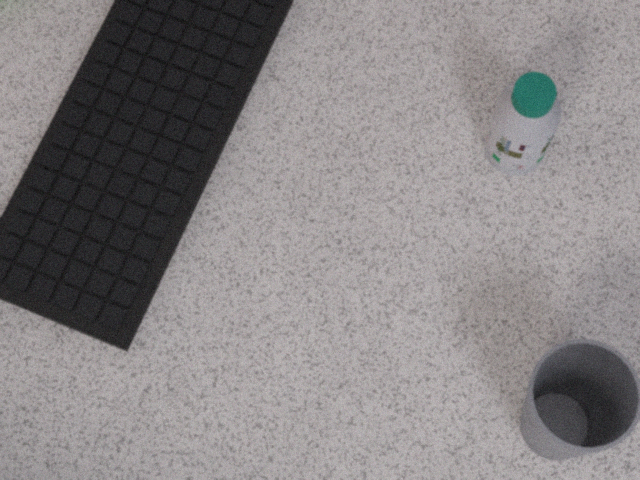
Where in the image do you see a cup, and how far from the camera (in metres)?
(580,400), 0.885 metres

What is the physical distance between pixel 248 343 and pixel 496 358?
0.597 feet

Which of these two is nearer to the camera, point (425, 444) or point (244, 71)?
point (425, 444)

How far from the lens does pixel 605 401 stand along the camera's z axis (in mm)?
845

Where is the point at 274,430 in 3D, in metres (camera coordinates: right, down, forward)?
(-0.033, 0.137, 0.891)

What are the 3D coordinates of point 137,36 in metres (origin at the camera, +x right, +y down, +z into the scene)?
(-0.143, -0.160, 0.972)

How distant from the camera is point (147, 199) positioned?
3.048 ft

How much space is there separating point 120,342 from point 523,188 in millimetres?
325

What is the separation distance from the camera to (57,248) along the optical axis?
0.917m

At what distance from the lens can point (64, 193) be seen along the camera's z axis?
0.931 m

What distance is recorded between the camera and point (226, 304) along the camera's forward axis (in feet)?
3.020

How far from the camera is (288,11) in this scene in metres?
0.993

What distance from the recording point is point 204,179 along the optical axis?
938 millimetres

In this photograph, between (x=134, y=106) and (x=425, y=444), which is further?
(x=134, y=106)

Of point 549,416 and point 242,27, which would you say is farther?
point 242,27

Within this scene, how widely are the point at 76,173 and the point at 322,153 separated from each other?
188 mm

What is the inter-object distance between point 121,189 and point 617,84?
395 millimetres

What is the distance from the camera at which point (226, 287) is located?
92.5 centimetres
